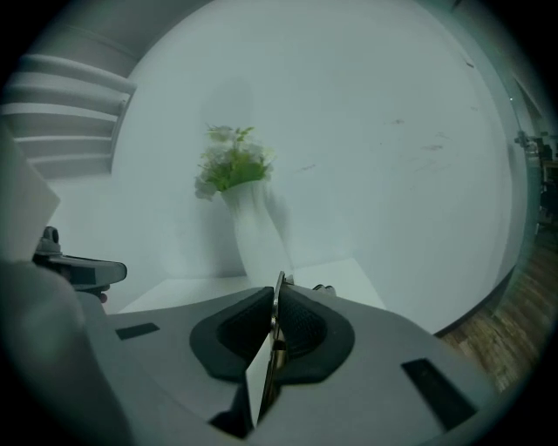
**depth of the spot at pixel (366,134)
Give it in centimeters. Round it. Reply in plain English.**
The spot at pixel (366,134) sits 25cm from the camera.

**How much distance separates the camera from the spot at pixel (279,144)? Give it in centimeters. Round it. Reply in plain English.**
The z-distance from the camera to the spot at pixel (279,144) is 30cm.

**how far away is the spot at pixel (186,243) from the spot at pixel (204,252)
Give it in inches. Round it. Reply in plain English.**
The estimated distance from the spot at pixel (186,243) to the spot at pixel (204,252) is 4in.

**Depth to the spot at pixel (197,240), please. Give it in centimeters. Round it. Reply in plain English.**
In camera coordinates, the spot at pixel (197,240) has a depth of 42cm.

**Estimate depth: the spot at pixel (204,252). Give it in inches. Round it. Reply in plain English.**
From where the picture was taken, the spot at pixel (204,252) is about 16in away.

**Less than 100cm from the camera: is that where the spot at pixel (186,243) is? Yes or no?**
yes

